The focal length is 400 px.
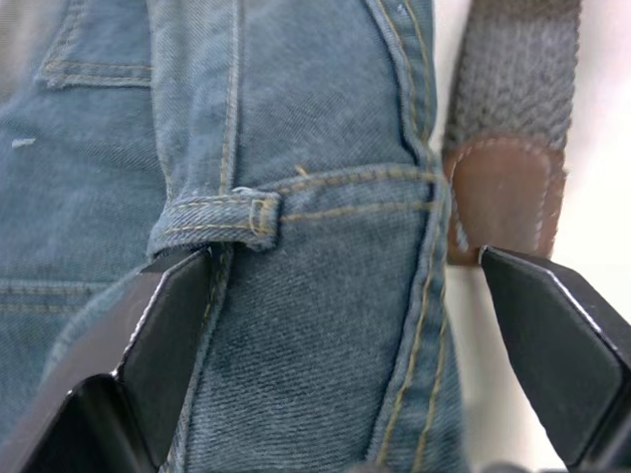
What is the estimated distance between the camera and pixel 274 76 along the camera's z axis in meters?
0.114

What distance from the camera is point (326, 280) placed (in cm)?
9.2

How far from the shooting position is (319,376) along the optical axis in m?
0.089

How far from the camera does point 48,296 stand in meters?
0.115

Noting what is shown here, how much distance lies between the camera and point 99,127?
0.137m

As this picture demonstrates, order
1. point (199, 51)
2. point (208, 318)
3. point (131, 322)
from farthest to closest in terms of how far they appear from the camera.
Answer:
point (199, 51) > point (208, 318) > point (131, 322)

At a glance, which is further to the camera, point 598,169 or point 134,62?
point 134,62

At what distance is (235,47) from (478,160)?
0.267 feet

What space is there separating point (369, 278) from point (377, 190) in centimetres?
2.1

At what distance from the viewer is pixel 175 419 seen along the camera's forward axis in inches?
2.92

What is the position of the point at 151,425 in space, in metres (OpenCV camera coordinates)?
(-0.027, 0.031, 0.065)

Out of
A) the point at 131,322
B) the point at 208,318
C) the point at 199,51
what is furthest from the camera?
the point at 199,51

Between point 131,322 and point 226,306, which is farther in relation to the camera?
point 226,306

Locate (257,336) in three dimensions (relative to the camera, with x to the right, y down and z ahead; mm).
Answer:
(-14, 23, 93)

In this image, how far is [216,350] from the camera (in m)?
0.093

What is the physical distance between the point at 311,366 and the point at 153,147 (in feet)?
0.287

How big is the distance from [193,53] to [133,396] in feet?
0.361

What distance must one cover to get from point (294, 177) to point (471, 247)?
0.178ft

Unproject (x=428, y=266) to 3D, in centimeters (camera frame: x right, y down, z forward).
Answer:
(2.6, 0.7, 9.3)

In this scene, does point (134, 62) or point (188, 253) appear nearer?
point (188, 253)

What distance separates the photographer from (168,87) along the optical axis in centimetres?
12.9

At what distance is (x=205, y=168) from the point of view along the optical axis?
10.8cm

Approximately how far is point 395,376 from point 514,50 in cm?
10.6
